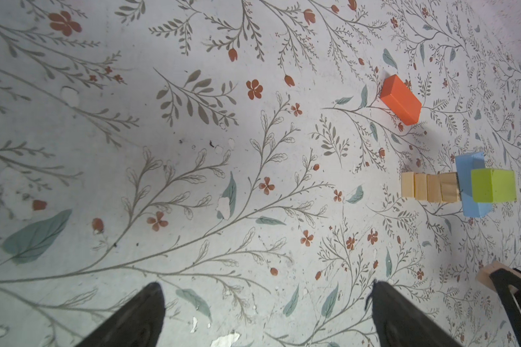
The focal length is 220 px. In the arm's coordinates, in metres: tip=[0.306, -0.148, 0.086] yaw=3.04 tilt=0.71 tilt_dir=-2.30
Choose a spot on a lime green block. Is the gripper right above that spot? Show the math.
Lime green block: pixel (493, 181)
Where the gripper would land: (218, 250)
Offset right in the image ≈ 0.227 m
Offset up in the image ≈ 0.049 m
Image right, in the arm's axes = (cos(yaw), sin(yaw)) = (cos(3.04), sin(3.04)) = (-0.995, 0.101)
Image up, in the arm's axes = (-sin(yaw), cos(yaw)) = (-0.101, -0.995)
Move = offset right × image right + offset up × image up = 0.227 × (-0.995, 0.101) + 0.049 × (-0.101, -0.995) = (-0.231, -0.026) m
Goal = tip + move = (0.306, -0.148) + (-0.231, -0.026) = (0.075, -0.174) m
Length of the move = √((-0.231)² + (-0.026)²) = 0.232 m
Lined up (within 0.02 m)? 0.232 ≥ 0.02, so no
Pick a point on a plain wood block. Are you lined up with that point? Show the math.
Plain wood block: pixel (421, 177)
Where the gripper would land: (218, 250)
Offset right in the image ≈ 0.236 m
Offset up in the image ≈ 0.057 m
Image right, in the arm's axes = (cos(yaw), sin(yaw)) = (cos(3.04), sin(3.04)) = (-0.995, 0.101)
Image up, in the arm's axes = (-sin(yaw), cos(yaw)) = (-0.101, -0.995)
Move = offset right × image right + offset up × image up = 0.236 × (-0.995, 0.101) + 0.057 × (-0.101, -0.995) = (-0.241, -0.033) m
Goal = tip + move = (0.306, -0.148) + (-0.241, -0.033) = (0.065, -0.181) m
Length of the move = √((-0.241)² + (-0.033)²) = 0.243 m
Lined up (within 0.02 m)? 0.243 ≥ 0.02, so no
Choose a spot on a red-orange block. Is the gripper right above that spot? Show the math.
Red-orange block: pixel (399, 98)
Where the gripper would land: (218, 250)
Offset right in the image ≈ 0.214 m
Offset up in the image ≈ 0.147 m
Image right, in the arm's axes = (cos(yaw), sin(yaw)) = (cos(3.04), sin(3.04)) = (-0.995, 0.101)
Image up, in the arm's axes = (-sin(yaw), cos(yaw)) = (-0.101, -0.995)
Move = offset right × image right + offset up × image up = 0.214 × (-0.995, 0.101) + 0.147 × (-0.101, -0.995) = (-0.228, -0.125) m
Goal = tip + move = (0.306, -0.148) + (-0.228, -0.125) = (0.078, -0.273) m
Length of the move = √((-0.228)² + (-0.125)²) = 0.260 m
Lined up (within 0.02 m)? 0.260 ≥ 0.02, so no
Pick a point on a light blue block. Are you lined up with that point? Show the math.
Light blue block: pixel (471, 161)
Where the gripper would land: (218, 250)
Offset right in the image ≈ 0.235 m
Offset up in the image ≈ 0.069 m
Image right, in the arm's axes = (cos(yaw), sin(yaw)) = (cos(3.04), sin(3.04)) = (-0.995, 0.101)
Image up, in the arm's axes = (-sin(yaw), cos(yaw)) = (-0.101, -0.995)
Move = offset right × image right + offset up × image up = 0.235 × (-0.995, 0.101) + 0.069 × (-0.101, -0.995) = (-0.241, -0.045) m
Goal = tip + move = (0.306, -0.148) + (-0.241, -0.045) = (0.065, -0.193) m
Length of the move = √((-0.241)² + (-0.045)²) = 0.245 m
Lined up (within 0.02 m)? 0.245 ≥ 0.02, so no
